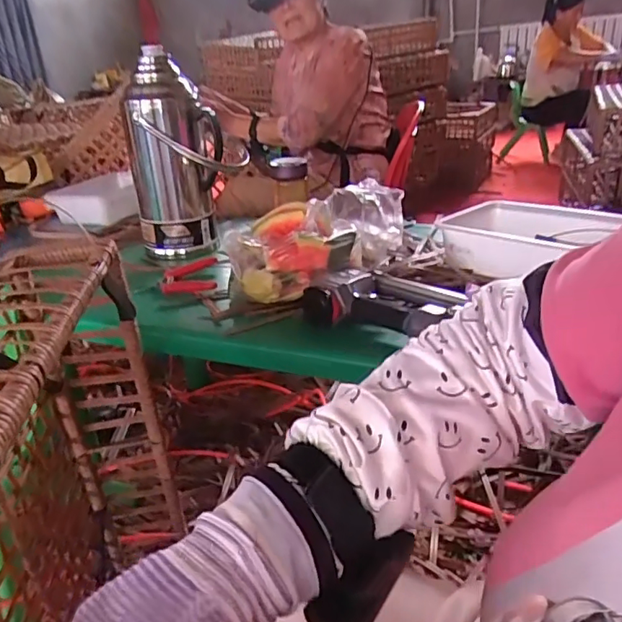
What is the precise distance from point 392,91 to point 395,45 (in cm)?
20.6

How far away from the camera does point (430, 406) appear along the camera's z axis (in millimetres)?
294

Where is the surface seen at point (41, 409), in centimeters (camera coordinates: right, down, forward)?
(-36.6, 13.4, 73.1)

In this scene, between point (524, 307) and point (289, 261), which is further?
point (289, 261)

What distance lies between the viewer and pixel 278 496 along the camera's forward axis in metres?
0.260

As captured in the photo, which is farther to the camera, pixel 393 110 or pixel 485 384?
pixel 393 110

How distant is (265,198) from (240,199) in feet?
0.277

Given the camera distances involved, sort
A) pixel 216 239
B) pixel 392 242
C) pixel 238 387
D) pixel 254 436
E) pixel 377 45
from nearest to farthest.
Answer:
pixel 392 242, pixel 216 239, pixel 254 436, pixel 238 387, pixel 377 45

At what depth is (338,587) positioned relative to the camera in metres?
0.269

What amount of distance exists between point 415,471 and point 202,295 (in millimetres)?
669

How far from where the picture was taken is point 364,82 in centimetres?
160.9

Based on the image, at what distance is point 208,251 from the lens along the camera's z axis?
1147 millimetres

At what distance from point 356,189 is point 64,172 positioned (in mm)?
1236

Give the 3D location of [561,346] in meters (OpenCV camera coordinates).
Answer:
(0.125, 0.018, 0.269)

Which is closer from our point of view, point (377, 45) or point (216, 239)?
point (216, 239)

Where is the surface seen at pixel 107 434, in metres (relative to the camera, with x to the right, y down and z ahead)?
(-0.325, 0.198, 0.860)

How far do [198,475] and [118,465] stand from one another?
29.1cm

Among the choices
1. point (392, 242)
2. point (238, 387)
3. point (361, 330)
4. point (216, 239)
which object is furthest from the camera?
point (238, 387)

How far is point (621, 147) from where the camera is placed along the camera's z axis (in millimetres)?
1707

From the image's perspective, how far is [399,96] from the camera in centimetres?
250.5

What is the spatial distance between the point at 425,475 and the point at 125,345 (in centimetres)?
58.9

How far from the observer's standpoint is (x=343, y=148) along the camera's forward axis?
1.783 meters

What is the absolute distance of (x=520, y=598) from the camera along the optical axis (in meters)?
0.217
